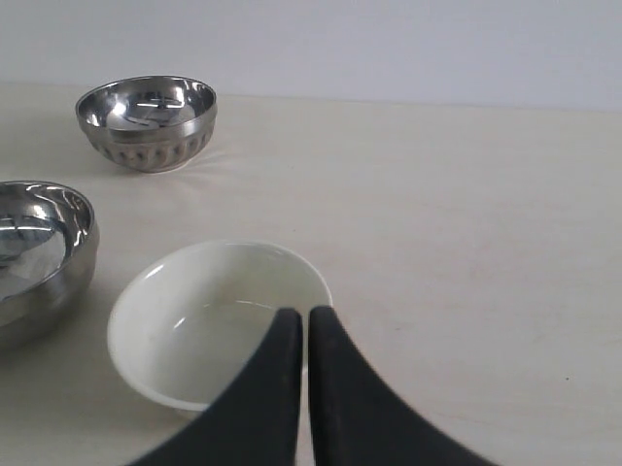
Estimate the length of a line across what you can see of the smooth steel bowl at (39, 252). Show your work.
Physical span ≈ 10.8 cm
Opposite edges: (50, 182), (50, 330)
Span in pixels = 330 − 182 = 148 px
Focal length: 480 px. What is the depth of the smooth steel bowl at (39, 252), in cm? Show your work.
Depth = focal length × physical span ÷ span in pixels = 480 × 10.8 ÷ 148 = 35.0 cm
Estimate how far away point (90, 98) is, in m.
0.505
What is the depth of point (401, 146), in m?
0.565
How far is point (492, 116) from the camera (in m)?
0.633
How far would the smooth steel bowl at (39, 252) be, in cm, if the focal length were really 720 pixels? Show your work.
Depth = focal length × physical span ÷ span in pixels = 720 × 10.8 ÷ 148 = 52.5 cm
